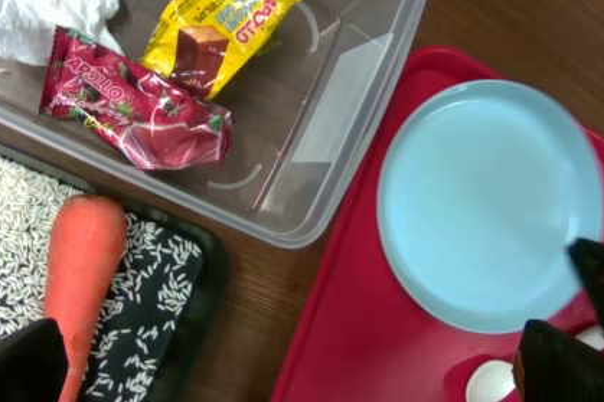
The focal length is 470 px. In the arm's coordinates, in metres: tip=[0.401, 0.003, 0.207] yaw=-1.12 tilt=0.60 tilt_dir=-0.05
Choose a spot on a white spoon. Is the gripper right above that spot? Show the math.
White spoon: pixel (490, 385)
Going straight down, the gripper lands at: (187, 249)
Error right in the image ≈ 0.230 m
Error up in the image ≈ -0.107 m
Image right, in the arm's axes = (cos(yaw), sin(yaw)) = (cos(-1.12), sin(-1.12)) = (0.436, -0.900)
Image up, in the arm's axes = (-sin(yaw), cos(yaw)) = (0.900, 0.436)
Move = error right × image right + error up × image up = 0.230 × (0.436, -0.900) + (-0.107) × (0.900, 0.436) = (0.004, -0.254) m
Goal = tip + move = (0.401, 0.003) + (0.004, -0.254) = (0.405, -0.251) m
Distance to move = √(0.004² + (-0.254)²) = 0.254 m
Lined up (within 0.02 m)? 0.254 ≥ 0.02, so no
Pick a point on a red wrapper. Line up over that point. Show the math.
Red wrapper: pixel (167, 127)
Going straight down, the gripper lands at: (187, 249)
Error right in the image ≈ -0.017 m
Error up in the image ≈ 0.071 m
Image right, in the arm's axes = (cos(yaw), sin(yaw)) = (cos(-1.12), sin(-1.12)) = (0.436, -0.900)
Image up, in the arm's axes = (-sin(yaw), cos(yaw)) = (0.900, 0.436)
Move = error right × image right + error up × image up = -0.017 × (0.436, -0.900) + 0.071 × (0.900, 0.436) = (0.056, 0.046) m
Goal = tip + move = (0.401, 0.003) + (0.056, 0.046) = (0.457, 0.049) m
Distance to move = √(0.056² + 0.046²) = 0.072 m
Lined up already (within 0.02 m)? 0.072 ≥ 0.02, so no
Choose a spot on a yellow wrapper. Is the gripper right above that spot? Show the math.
Yellow wrapper: pixel (222, 18)
Going straight down, the gripper lands at: (187, 249)
Error right in the image ≈ 0.013 m
Error up in the image ≈ 0.139 m
Image right, in the arm's axes = (cos(yaw), sin(yaw)) = (cos(-1.12), sin(-1.12)) = (0.436, -0.900)
Image up, in the arm's axes = (-sin(yaw), cos(yaw)) = (0.900, 0.436)
Move = error right × image right + error up × image up = 0.013 × (0.436, -0.900) + 0.139 × (0.900, 0.436) = (0.131, 0.049) m
Goal = tip + move = (0.401, 0.003) + (0.131, 0.049) = (0.532, 0.052) m
Distance to move = √(0.131² + 0.049²) = 0.140 m
Lined up (within 0.02 m)? 0.140 ≥ 0.02, so no
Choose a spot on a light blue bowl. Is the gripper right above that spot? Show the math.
Light blue bowl: pixel (490, 190)
Going straight down, the gripper lands at: (187, 249)
Error right in the image ≈ 0.236 m
Error up in the image ≈ 0.043 m
Image right, in the arm's axes = (cos(yaw), sin(yaw)) = (cos(-1.12), sin(-1.12)) = (0.436, -0.900)
Image up, in the arm's axes = (-sin(yaw), cos(yaw)) = (0.900, 0.436)
Move = error right × image right + error up × image up = 0.236 × (0.436, -0.900) + 0.043 × (0.900, 0.436) = (0.142, -0.194) m
Goal = tip + move = (0.401, 0.003) + (0.142, -0.194) = (0.543, -0.191) m
Distance to move = √(0.142² + (-0.194)²) = 0.240 m
Lined up (within 0.02 m)? 0.240 ≥ 0.02, so no
